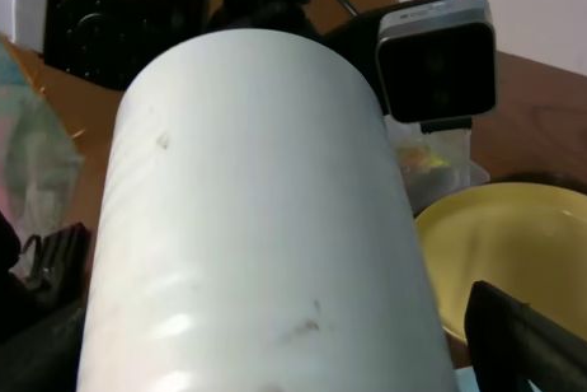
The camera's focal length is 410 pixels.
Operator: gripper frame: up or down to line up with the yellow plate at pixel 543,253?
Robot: down
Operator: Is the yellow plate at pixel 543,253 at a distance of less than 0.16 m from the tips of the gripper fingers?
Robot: no
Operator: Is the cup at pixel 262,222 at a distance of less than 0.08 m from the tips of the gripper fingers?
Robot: yes
